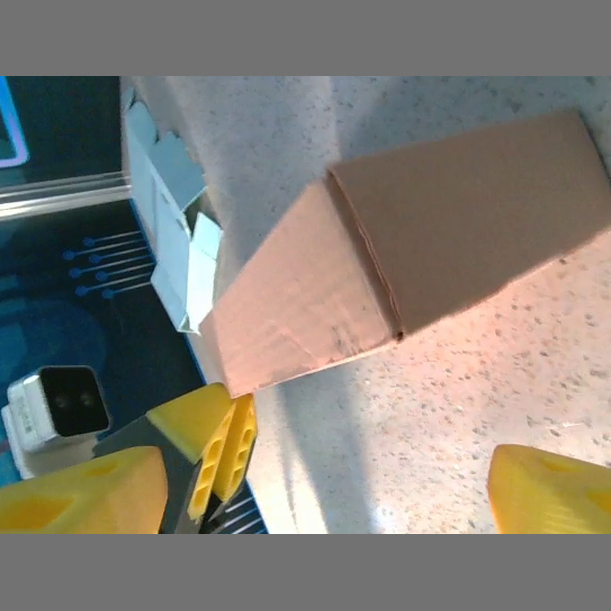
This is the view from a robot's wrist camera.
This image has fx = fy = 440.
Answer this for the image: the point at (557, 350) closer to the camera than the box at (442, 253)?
No
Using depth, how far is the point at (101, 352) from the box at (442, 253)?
Roughly 763 millimetres in a straight line.
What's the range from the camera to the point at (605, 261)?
Somewhere near 146 millimetres.
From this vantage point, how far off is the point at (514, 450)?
Somewhere near 84 millimetres.
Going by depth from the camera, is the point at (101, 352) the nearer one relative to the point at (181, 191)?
No
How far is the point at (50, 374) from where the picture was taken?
Maybe 243 millimetres.
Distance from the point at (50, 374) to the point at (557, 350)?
I'd say 251 millimetres.
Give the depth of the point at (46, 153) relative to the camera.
It's about 750 millimetres away.
